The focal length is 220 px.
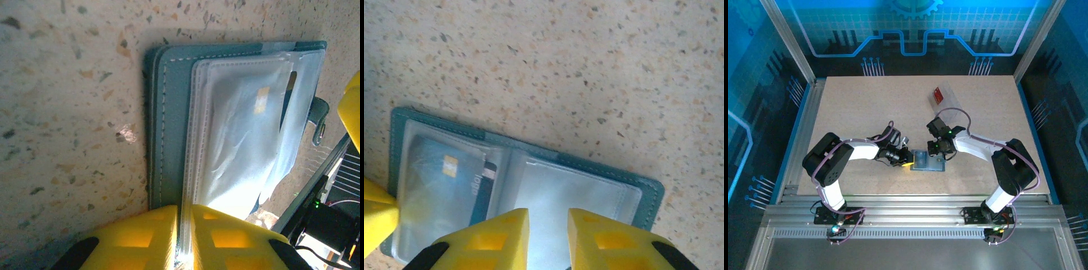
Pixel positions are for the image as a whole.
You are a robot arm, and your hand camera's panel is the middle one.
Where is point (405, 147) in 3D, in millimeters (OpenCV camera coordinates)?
(-79, 6, 124)

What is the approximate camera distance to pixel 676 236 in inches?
4.64

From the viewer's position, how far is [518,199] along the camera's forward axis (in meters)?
0.118

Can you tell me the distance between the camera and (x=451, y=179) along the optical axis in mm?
120

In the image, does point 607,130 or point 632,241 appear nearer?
point 632,241

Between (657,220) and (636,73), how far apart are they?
7.8 cm

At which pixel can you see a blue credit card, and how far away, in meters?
(448, 180), 0.120 meters

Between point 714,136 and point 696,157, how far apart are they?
0.013 metres

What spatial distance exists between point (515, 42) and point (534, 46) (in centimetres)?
1.0

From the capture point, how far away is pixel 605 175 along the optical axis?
4.57 inches

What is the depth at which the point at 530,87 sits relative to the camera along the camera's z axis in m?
0.117

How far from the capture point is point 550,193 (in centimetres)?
11.5

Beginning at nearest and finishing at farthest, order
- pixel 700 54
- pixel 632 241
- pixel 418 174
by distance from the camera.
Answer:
1. pixel 632 241
2. pixel 700 54
3. pixel 418 174

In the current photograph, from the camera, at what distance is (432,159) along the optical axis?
12.0 cm

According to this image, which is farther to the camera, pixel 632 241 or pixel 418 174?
pixel 418 174

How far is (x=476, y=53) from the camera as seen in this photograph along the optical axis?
0.119 metres

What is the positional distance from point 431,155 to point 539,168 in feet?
0.197

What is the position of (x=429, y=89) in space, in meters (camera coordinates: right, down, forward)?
(-0.067, -0.028, 0.127)
